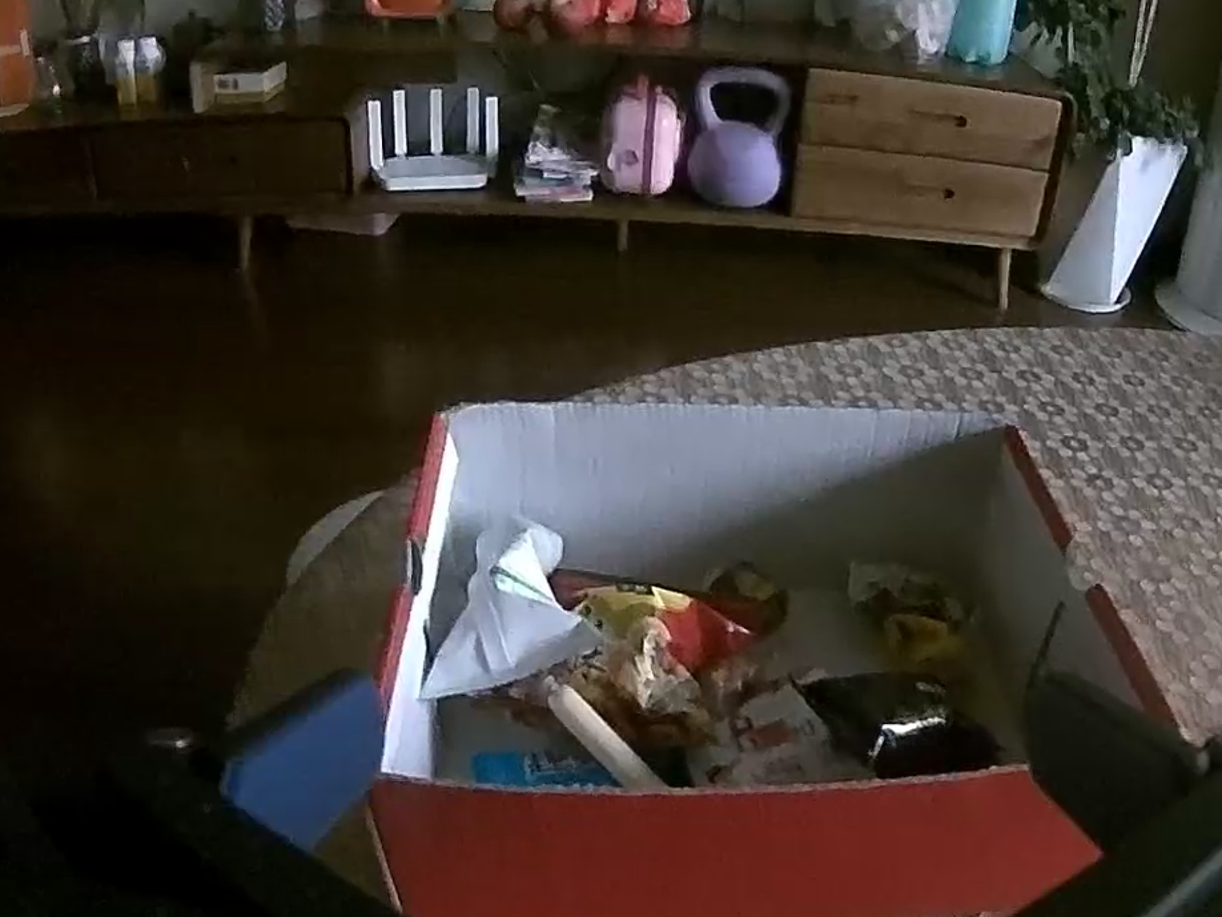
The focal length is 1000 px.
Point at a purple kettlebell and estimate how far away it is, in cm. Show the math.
Pixel: (736, 169)
Endpoints: (731, 208), (747, 66)
Size in the image = sqrt((747 - 731)^2 + (208 - 66)^2) = 143 px
Actual size: about 26.9 cm
Depth = focal length * actual size / size in the image = 1000 * 26.9 / 143 = 188.1 cm
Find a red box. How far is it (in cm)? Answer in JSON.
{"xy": [670, 494], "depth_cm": 47.9}
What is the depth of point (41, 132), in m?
1.63
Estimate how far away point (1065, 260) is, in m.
1.94
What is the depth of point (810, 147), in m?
1.76
